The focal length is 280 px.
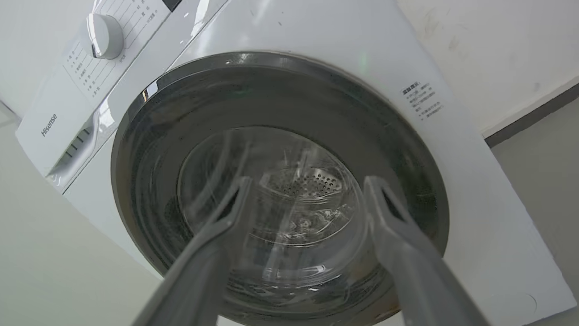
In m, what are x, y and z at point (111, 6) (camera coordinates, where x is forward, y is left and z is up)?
(0.394, 0.244, 0.214)

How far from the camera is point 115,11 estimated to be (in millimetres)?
393

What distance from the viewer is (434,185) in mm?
330

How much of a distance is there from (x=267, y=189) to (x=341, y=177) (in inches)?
5.24

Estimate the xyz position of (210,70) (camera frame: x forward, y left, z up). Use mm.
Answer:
(334, 91, 107)

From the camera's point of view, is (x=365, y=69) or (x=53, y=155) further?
(x=53, y=155)

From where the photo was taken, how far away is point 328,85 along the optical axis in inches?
12.08

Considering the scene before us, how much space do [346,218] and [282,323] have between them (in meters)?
0.256

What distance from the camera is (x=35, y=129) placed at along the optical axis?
0.487 m

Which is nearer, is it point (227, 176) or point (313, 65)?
point (313, 65)

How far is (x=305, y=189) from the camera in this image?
472 millimetres

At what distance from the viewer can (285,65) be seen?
310 mm

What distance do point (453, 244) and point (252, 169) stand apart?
0.335 m

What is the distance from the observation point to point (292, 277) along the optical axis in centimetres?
53.2

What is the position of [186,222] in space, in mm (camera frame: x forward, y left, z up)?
(500, 180, -105)

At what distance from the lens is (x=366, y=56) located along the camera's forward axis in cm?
32.2

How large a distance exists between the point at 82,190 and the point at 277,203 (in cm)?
34.7

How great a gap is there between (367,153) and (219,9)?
258mm

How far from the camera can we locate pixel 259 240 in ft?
1.783

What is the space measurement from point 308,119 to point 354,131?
5.8 cm
